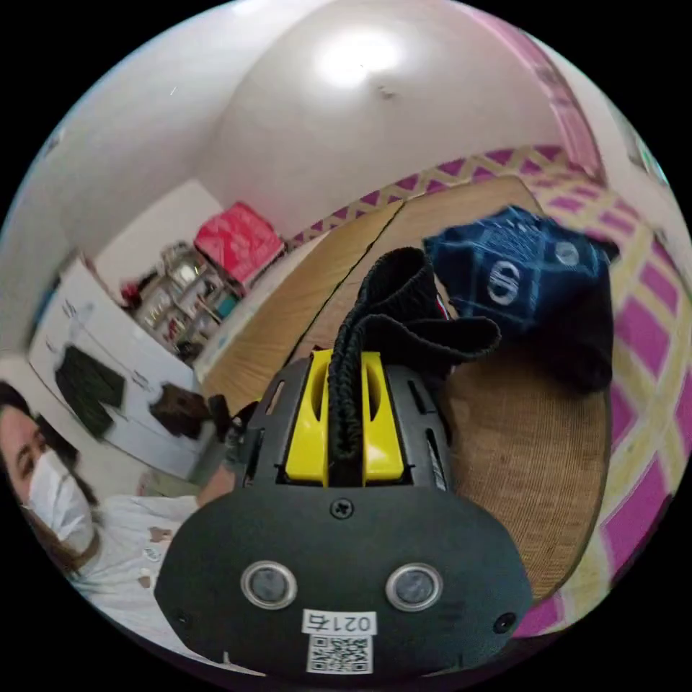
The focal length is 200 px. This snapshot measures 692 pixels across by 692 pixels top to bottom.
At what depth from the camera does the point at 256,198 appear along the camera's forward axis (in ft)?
7.308

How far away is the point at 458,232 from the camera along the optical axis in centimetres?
34.8

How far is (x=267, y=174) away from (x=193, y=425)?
10.884ft

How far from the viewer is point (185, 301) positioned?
89.57 inches

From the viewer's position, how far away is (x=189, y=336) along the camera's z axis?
91.46 inches

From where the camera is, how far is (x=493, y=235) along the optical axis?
0.998 ft

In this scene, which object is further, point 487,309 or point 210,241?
point 210,241

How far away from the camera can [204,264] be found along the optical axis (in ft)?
7.776

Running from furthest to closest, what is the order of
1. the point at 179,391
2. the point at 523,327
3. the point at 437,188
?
the point at 179,391 → the point at 437,188 → the point at 523,327

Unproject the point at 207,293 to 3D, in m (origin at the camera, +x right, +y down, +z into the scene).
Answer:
(-2.047, -0.827, 2.470)

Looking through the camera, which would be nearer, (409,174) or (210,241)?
(409,174)

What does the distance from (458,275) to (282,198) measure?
2743mm

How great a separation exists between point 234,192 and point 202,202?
2.241ft

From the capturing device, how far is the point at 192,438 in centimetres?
207.7

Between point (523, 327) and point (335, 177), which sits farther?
point (335, 177)

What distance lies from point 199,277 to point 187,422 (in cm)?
200.2

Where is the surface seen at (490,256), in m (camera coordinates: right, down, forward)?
(0.263, -0.174, 0.298)

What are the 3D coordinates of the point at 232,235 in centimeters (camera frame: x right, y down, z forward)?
(-164.1, -163.3, 233.5)

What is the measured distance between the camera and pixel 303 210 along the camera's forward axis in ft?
7.139

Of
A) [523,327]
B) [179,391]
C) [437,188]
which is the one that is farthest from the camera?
[179,391]

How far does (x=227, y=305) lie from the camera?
8.766ft

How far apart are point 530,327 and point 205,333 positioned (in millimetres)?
3232

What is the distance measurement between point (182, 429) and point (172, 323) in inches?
56.20
